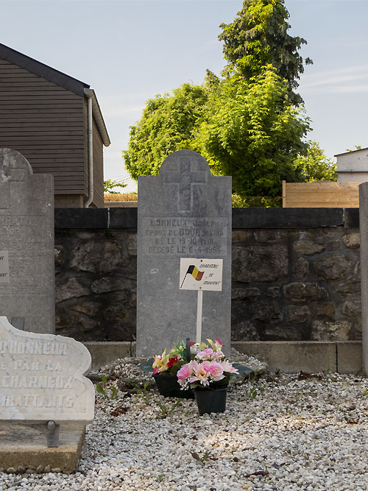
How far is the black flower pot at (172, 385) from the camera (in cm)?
505.5
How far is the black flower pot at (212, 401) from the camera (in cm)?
468.8
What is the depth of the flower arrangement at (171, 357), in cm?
500.0
